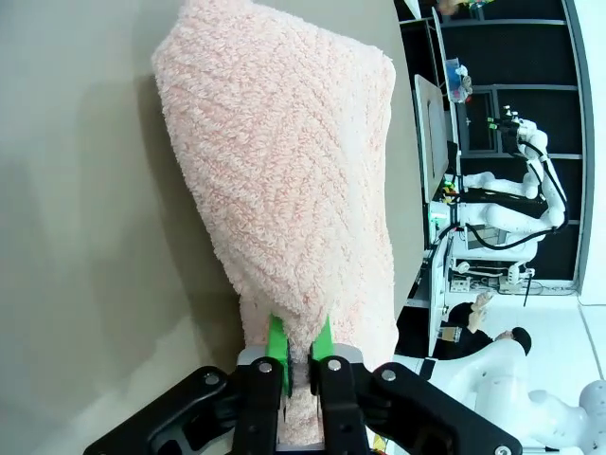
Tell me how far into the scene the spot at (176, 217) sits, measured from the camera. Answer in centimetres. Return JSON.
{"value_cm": 15.4}

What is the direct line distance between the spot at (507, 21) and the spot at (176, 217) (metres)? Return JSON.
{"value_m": 4.681}

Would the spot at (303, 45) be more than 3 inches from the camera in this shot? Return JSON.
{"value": true}

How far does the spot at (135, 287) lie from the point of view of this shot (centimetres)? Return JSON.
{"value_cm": 13.4}

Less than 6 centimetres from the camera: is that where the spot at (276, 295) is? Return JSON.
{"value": false}

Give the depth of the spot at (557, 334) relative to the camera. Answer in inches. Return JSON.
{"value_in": 120.0}

